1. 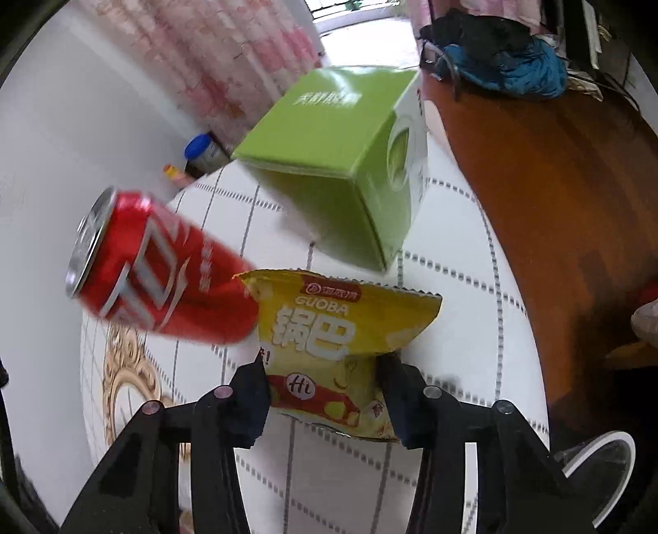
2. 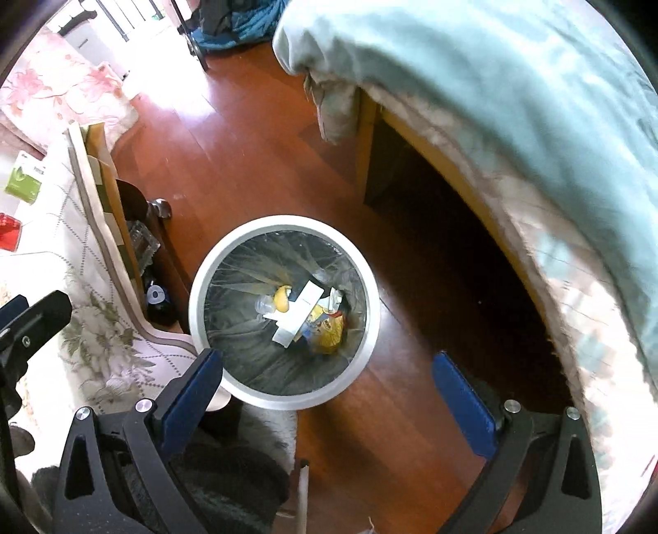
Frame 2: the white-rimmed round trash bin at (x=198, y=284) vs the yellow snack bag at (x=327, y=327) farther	the yellow snack bag
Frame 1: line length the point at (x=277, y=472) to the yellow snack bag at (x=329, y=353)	10.4 cm
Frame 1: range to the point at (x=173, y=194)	86.4 cm
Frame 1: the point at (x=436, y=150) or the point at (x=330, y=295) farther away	the point at (x=436, y=150)
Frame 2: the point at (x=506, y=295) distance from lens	52.9 cm
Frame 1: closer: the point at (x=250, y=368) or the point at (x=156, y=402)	the point at (x=156, y=402)
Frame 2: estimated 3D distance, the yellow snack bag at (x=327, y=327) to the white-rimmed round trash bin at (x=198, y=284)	23.4 cm
